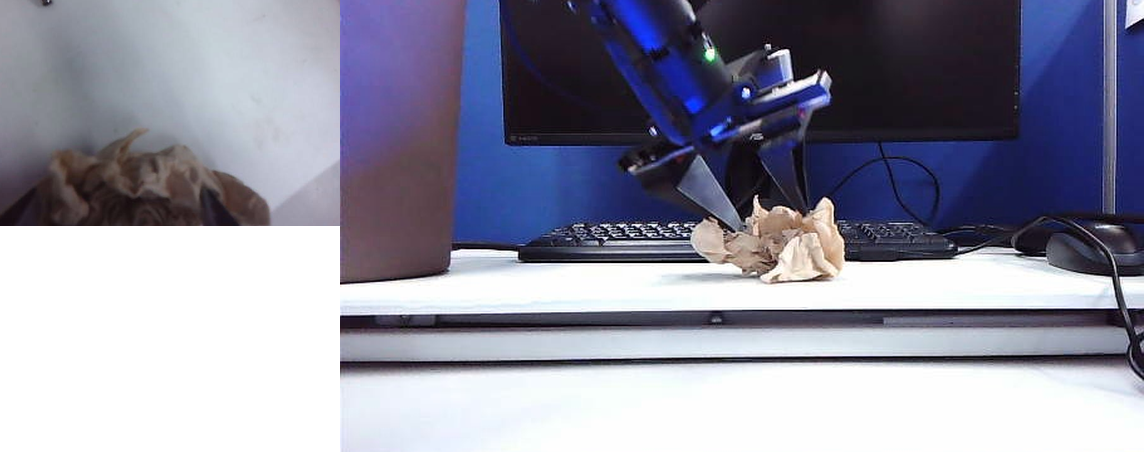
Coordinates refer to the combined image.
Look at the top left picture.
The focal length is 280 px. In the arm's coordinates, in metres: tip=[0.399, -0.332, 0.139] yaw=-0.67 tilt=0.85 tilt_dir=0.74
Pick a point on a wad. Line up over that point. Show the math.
Wad: pixel (142, 184)
Spot straight below the gripper: (117, 190)
Error right in the picture ≈ 0.010 m
Error up in the picture ≈ 0.002 m
Picture right, in the arm's axes = (cos(yaw), sin(yaw)) = (cos(-0.67), sin(-0.67)) = (0.784, -0.621)
Picture up, in the arm's axes = (-sin(yaw), cos(yaw)) = (0.621, 0.784)
Move = error right × picture right + error up × picture up = 0.010 × (0.784, -0.621) + 0.002 × (0.621, 0.784) = (0.009, -0.005) m
New position = tip + move = (0.399, -0.332) + (0.009, -0.005) = (0.408, -0.337) m
Length of the move = √(0.009² + (-0.005)²) = 0.010 m
Already lined up (within 0.02 m)? 0.010 < 0.02, so yes
